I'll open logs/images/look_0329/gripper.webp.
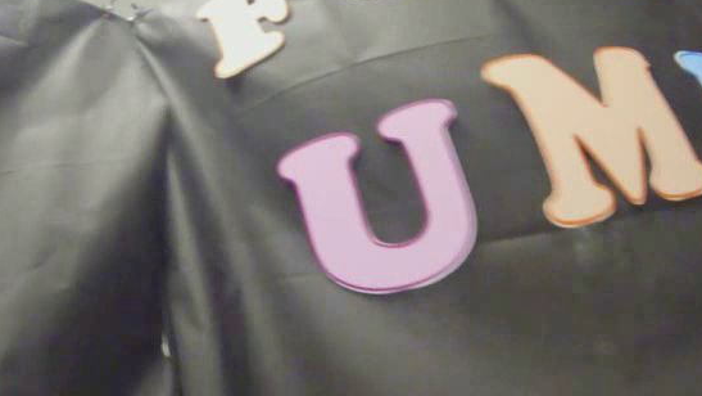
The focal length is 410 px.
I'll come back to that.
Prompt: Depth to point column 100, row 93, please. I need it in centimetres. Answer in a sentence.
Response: Point column 100, row 93 lies at roughly 74.6 centimeters from the camera.

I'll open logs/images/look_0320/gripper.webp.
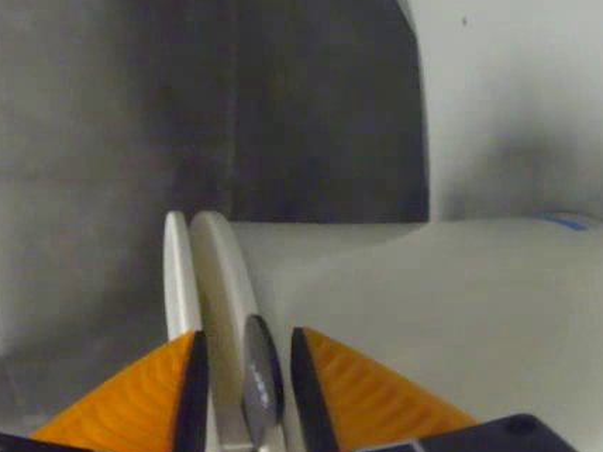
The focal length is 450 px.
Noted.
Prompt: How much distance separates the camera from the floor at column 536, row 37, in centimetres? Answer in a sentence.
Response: Looking through the camera, the floor at column 536, row 37 is about 35.6 centimeters away.

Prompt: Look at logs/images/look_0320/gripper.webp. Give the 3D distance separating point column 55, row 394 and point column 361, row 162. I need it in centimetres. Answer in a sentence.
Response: Measured point to point, point column 55, row 394 and point column 361, row 162 are 59.3 centimeters apart.

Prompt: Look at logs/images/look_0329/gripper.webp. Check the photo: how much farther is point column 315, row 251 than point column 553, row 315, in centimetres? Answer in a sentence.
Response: The distance from the camera to point column 315, row 251 exceeds that to point column 553, row 315 by 14.0 centimeters.

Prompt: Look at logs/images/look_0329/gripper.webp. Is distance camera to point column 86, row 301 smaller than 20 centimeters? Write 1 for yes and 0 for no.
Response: 0

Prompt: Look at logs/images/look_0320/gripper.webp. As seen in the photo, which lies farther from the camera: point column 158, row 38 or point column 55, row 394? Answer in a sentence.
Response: Seen from the camera, of point column 158, row 38 and point column 55, row 394 the further one is point column 55, row 394.

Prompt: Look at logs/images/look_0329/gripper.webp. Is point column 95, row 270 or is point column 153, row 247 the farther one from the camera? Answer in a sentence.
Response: Ranking point column 95, row 270 and point column 153, row 247 by depth, the farther comes out as point column 153, row 247.

